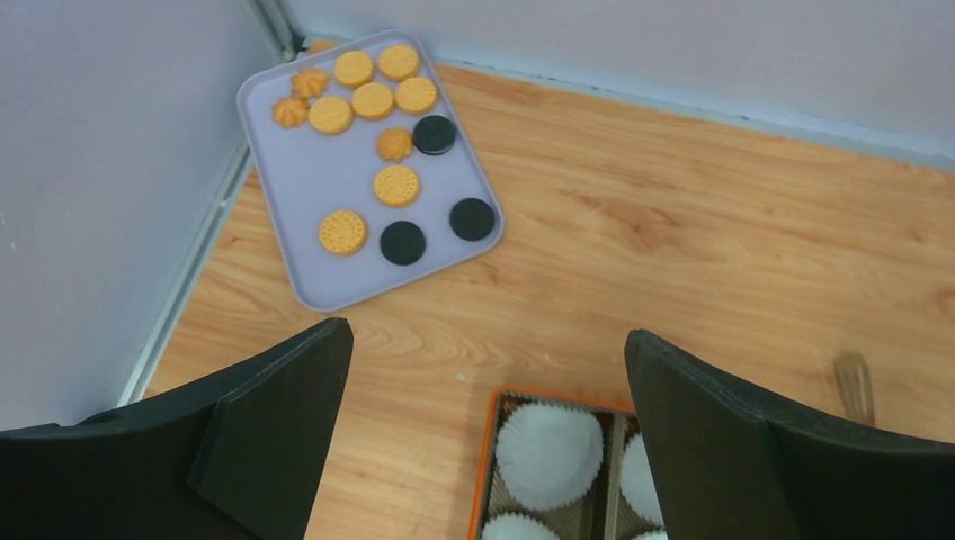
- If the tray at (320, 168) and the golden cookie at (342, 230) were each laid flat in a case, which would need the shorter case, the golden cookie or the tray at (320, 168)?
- the golden cookie
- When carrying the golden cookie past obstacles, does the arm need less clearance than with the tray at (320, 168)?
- yes
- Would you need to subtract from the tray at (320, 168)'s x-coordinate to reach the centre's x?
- no
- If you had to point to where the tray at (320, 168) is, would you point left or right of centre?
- left
